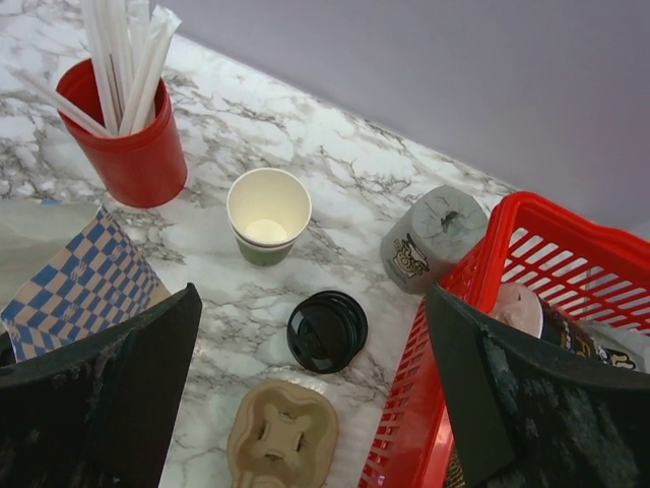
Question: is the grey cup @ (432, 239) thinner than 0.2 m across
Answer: yes

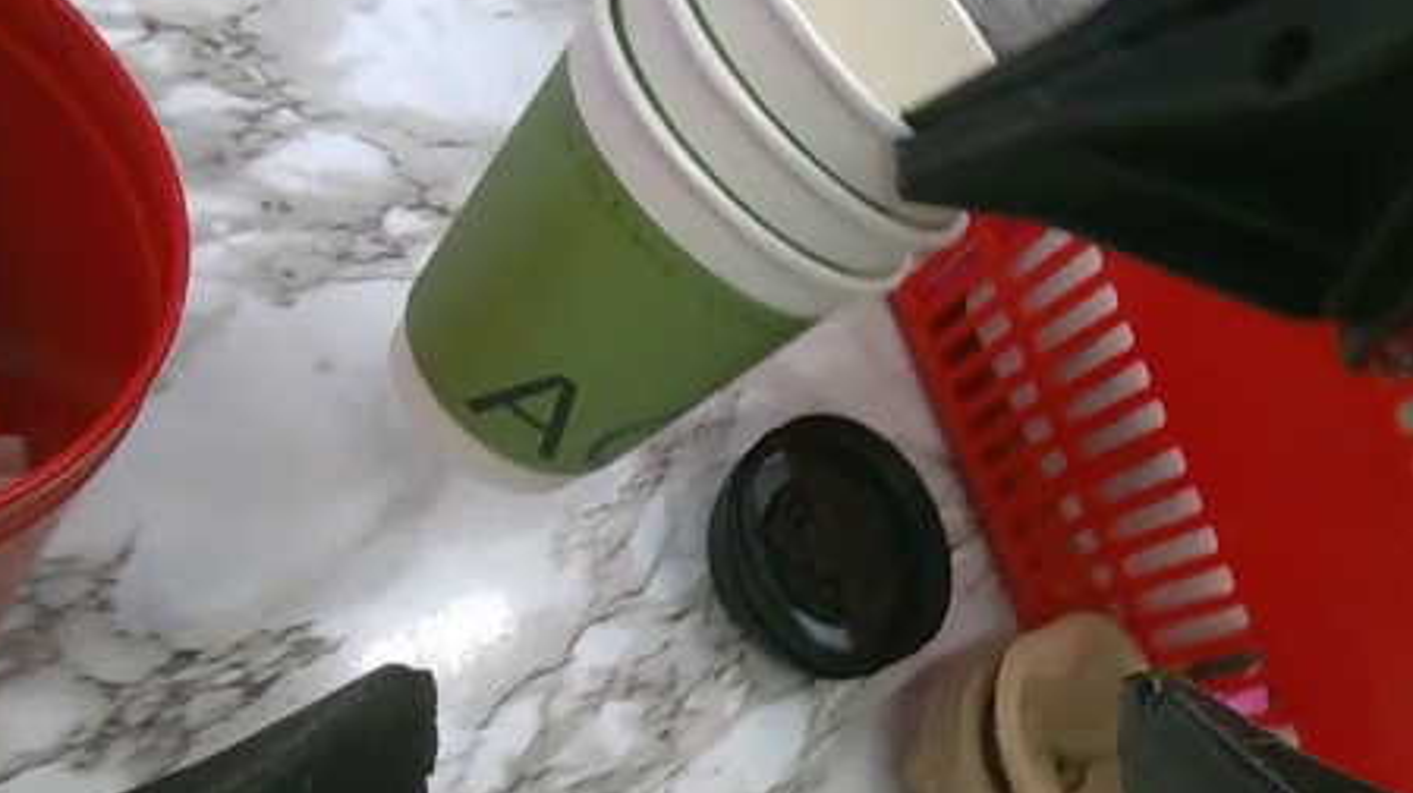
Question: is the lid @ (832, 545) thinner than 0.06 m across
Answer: no

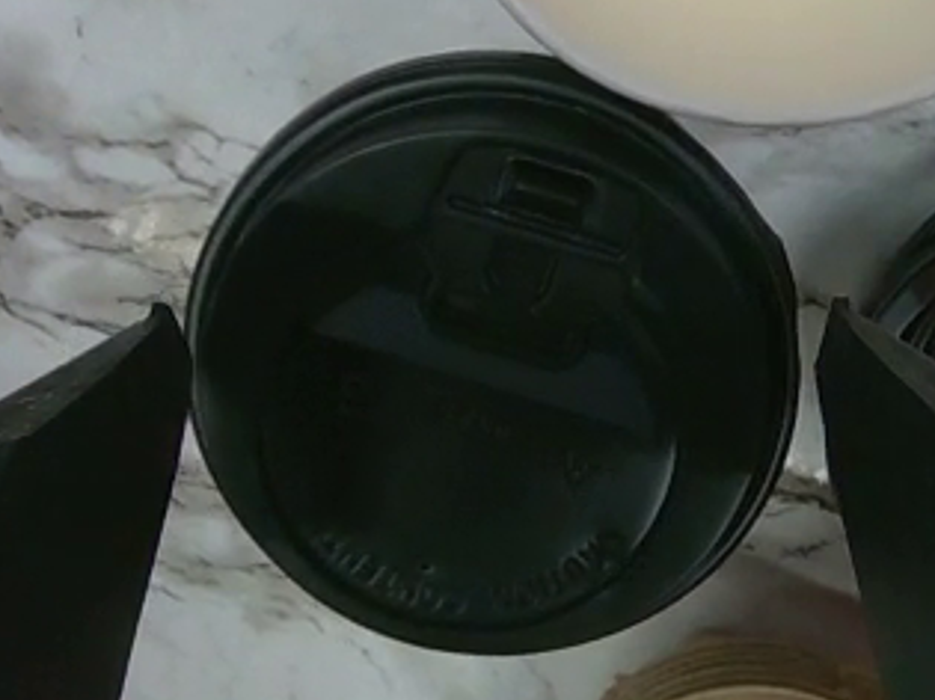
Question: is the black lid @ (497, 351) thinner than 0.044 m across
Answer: no

